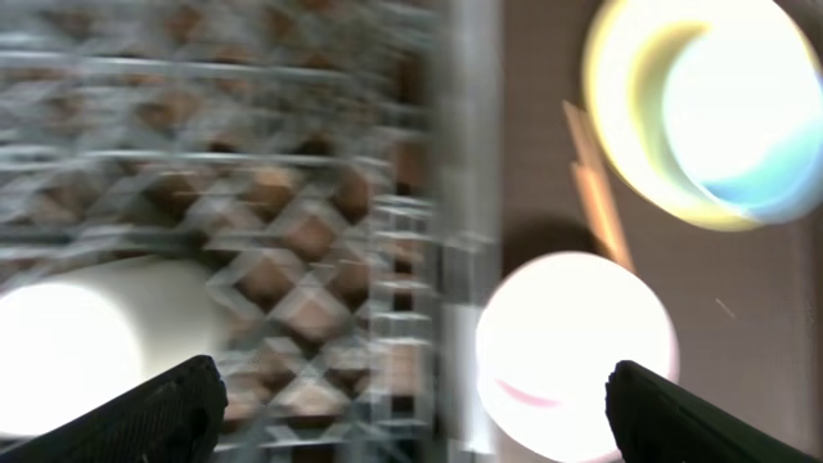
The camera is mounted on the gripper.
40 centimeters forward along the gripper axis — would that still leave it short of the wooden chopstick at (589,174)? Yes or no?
No

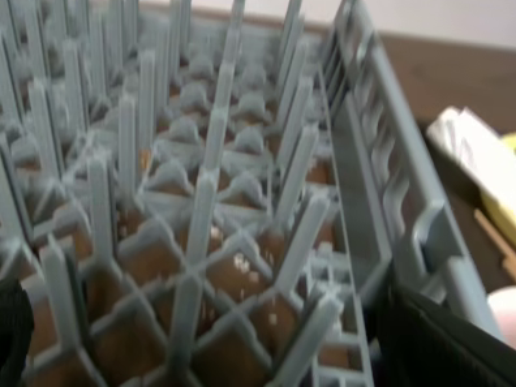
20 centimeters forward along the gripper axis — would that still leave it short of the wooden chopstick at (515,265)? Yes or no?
No

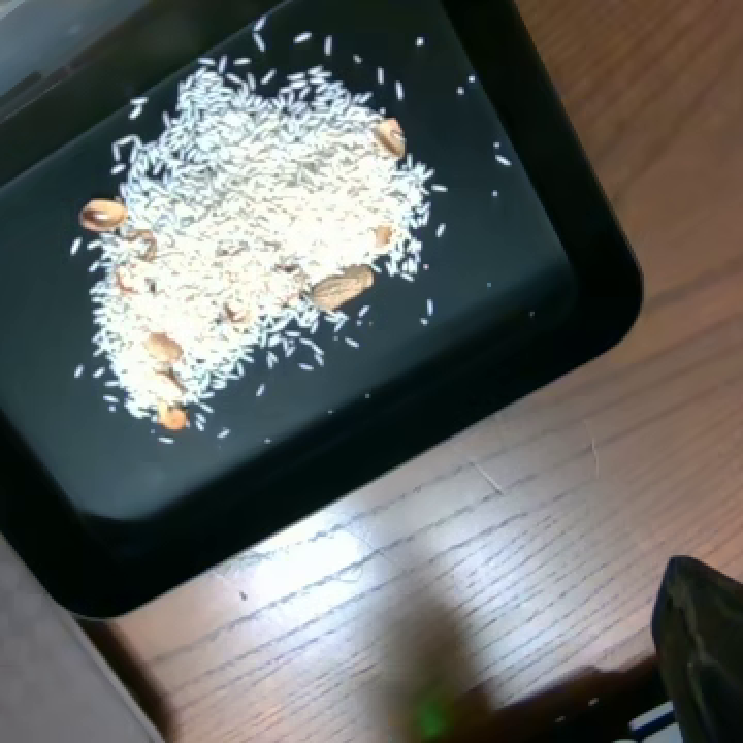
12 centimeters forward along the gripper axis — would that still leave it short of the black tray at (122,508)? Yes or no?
Yes

